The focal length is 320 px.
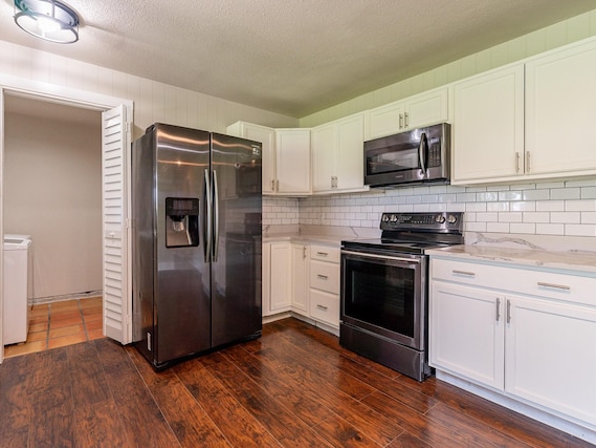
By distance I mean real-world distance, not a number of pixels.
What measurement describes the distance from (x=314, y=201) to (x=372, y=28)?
2058 mm

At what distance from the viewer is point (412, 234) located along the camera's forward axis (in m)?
2.83

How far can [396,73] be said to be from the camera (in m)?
2.90

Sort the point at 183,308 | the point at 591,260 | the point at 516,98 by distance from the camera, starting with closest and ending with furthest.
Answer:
the point at 591,260 → the point at 516,98 → the point at 183,308

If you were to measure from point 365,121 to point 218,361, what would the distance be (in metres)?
2.39

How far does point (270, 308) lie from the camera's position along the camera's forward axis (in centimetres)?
333

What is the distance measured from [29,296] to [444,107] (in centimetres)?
501

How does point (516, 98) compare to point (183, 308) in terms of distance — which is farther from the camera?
point (183, 308)

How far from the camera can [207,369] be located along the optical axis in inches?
92.9

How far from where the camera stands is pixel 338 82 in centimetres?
308

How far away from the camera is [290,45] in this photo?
2.41 m

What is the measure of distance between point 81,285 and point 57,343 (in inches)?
72.0

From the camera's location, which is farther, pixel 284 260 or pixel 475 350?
pixel 284 260

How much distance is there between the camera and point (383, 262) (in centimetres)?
240

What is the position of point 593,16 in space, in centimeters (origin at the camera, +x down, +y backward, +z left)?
(-129, -203, -183)

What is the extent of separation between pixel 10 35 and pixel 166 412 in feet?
9.08

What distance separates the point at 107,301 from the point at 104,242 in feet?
1.73

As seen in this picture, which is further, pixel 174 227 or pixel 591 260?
pixel 174 227

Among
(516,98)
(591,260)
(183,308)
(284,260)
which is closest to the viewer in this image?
(591,260)

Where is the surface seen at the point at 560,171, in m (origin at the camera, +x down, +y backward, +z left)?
(-0.31, -1.90, -1.53)

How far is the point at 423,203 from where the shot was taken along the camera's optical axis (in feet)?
9.36

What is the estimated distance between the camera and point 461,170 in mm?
2328

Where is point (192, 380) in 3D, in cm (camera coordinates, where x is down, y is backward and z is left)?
(107, -221, 72)
